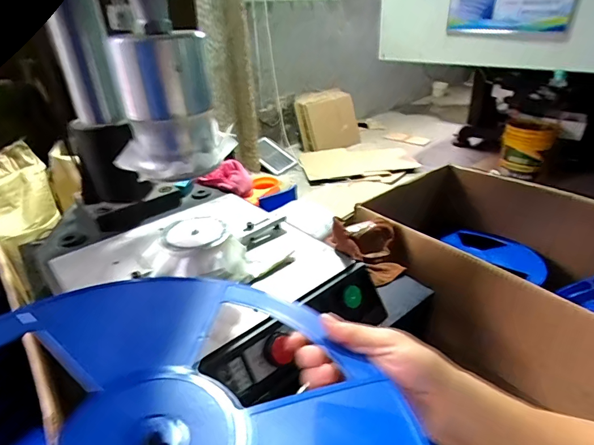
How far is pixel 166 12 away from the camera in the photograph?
1.435ft

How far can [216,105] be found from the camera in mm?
2784

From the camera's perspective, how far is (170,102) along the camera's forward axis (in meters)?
0.458

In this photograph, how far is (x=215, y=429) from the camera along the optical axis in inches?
8.85

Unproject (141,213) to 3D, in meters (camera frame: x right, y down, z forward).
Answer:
(-0.494, -0.030, 1.212)

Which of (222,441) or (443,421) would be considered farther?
(443,421)

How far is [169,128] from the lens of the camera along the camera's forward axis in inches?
18.46

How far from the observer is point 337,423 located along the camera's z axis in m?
0.239

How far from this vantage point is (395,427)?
0.789 ft

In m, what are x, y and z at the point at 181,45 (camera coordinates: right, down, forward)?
(-0.134, -0.205, 0.440)

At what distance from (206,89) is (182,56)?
0.045m

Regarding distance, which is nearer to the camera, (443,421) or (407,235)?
(443,421)

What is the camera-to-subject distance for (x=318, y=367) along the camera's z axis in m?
0.285

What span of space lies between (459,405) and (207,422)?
184 millimetres

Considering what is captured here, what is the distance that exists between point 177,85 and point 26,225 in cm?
133.4

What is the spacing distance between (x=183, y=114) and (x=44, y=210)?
1368 millimetres

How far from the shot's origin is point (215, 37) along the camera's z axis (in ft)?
8.198

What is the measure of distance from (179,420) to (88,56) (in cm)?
67.3

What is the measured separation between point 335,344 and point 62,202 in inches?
66.50

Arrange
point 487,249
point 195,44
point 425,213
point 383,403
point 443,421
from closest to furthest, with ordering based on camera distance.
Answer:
point 383,403, point 443,421, point 195,44, point 487,249, point 425,213

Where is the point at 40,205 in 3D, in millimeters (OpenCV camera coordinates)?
(-1022, -69, 1513)

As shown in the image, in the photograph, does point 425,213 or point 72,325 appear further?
point 425,213

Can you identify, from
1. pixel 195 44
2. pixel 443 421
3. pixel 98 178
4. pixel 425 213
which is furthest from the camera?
pixel 425 213
